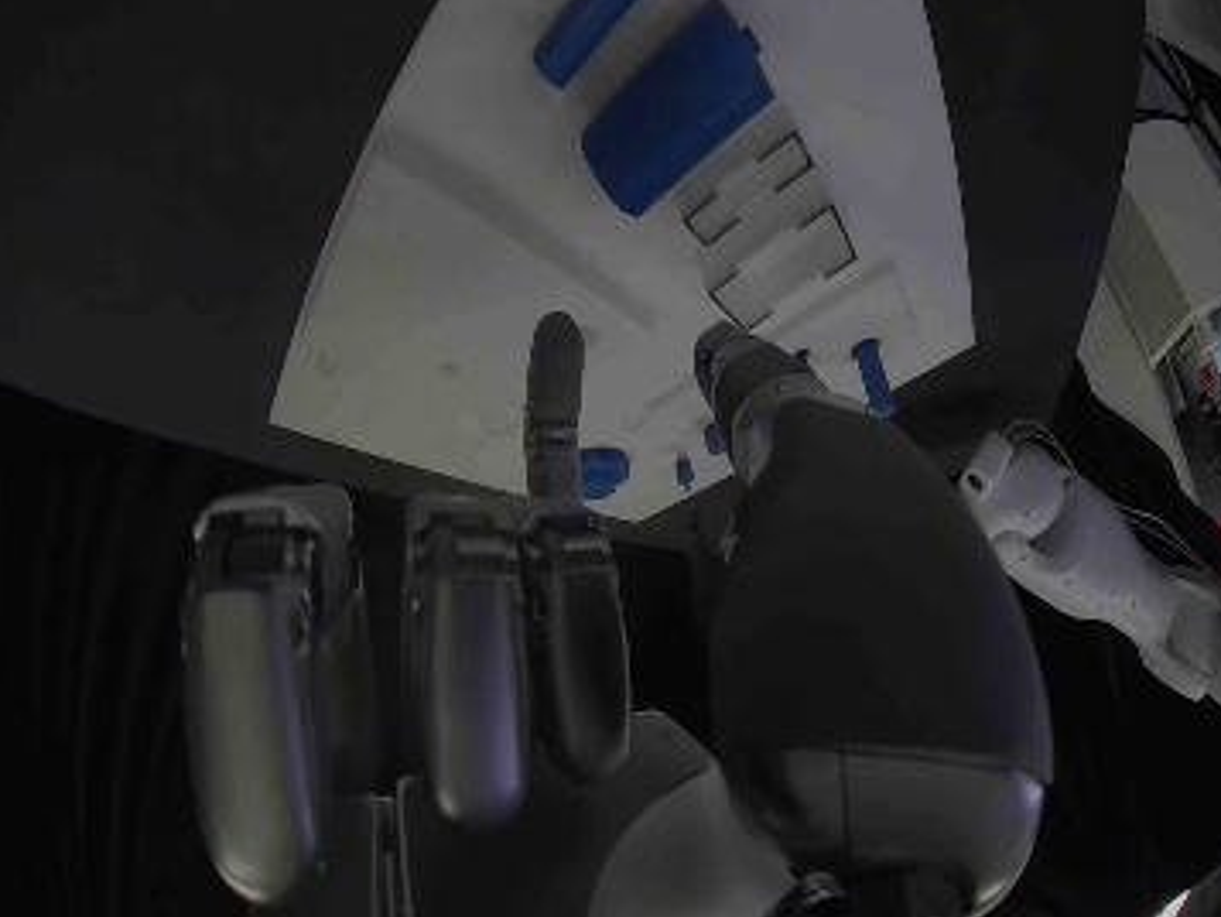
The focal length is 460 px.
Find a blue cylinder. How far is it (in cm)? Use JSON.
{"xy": [709, 76], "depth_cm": 11.6}
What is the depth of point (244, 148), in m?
0.123
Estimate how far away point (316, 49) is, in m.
0.108
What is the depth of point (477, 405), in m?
0.277
